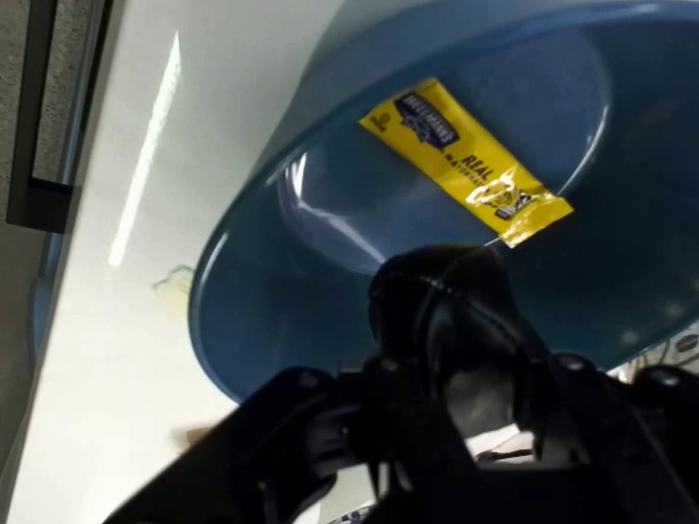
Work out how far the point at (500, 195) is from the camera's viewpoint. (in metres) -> Its depth is about 0.193 m.
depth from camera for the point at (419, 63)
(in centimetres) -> Its depth is about 10.2 cm.
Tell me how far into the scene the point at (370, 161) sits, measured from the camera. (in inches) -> The depth is 7.3 in.
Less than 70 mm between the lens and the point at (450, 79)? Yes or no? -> no
